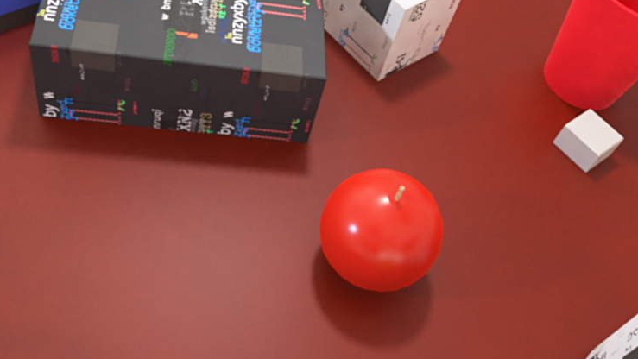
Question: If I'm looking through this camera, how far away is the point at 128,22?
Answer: Somewhere near 0.430 metres.

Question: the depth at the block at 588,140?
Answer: It's roughly 0.510 metres from the lens.

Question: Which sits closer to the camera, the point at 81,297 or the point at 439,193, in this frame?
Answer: The point at 81,297 is in front.

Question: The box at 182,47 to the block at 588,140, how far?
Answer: approx 0.276 metres

